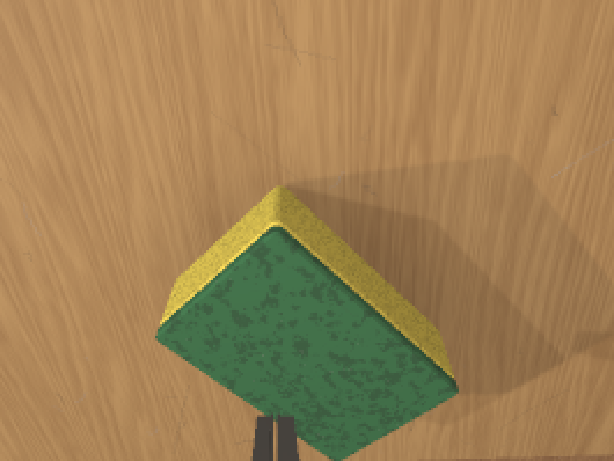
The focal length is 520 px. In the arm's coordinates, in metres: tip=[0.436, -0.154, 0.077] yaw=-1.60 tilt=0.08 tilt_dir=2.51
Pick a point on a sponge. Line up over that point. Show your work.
Sponge: pixel (307, 330)
Where the gripper would land: (281, 327)
Gap right in the picture ≈ 0.009 m
Gap up in the picture ≈ -0.001 m
Picture right, in the arm's axes = (cos(yaw), sin(yaw)) = (cos(-1.60), sin(-1.60)) = (-0.029, -1.000)
Picture up, in the arm's axes = (-sin(yaw), cos(yaw)) = (1.000, -0.029)
Move = gap right · picture right + gap up · picture up = 0.009 · (-0.029, -1.000) + (-0.001) · (1.000, -0.029) = (-0.001, -0.009) m
Target = tip + move = (0.436, -0.154) + (-0.001, -0.009) = (0.435, -0.163) m
Length of the move = √((-0.001)² + (-0.009)²) = 0.009 m
Lined up before the move (within 0.02 m)? 0.009 < 0.02, so yes
